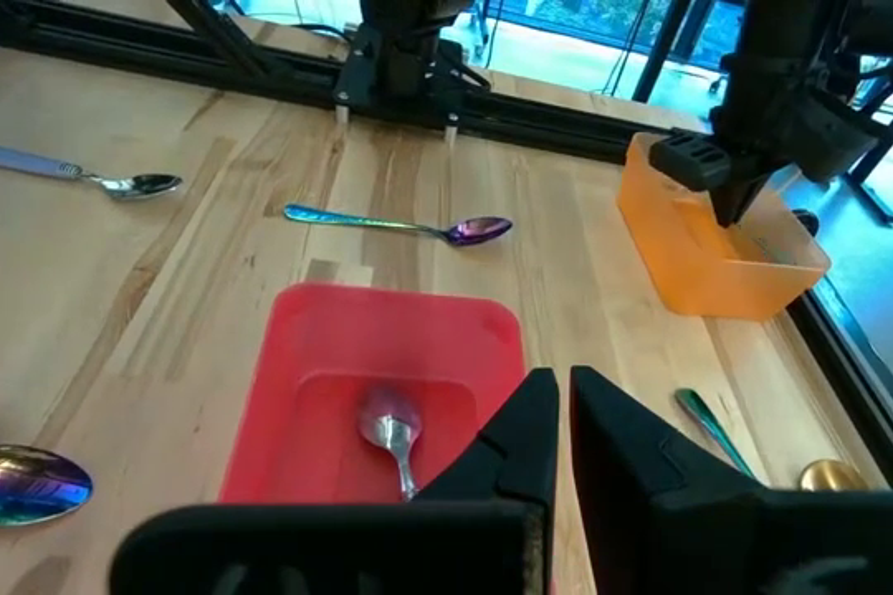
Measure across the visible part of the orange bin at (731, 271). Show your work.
Physical span ≈ 18.5 cm
Edge pixels: (618, 199), (804, 290)
Span in the image = √((804 - 618)² + (290 - 199)²) = 207 px
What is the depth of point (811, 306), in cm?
46.7
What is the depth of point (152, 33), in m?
0.512
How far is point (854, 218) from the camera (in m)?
2.707
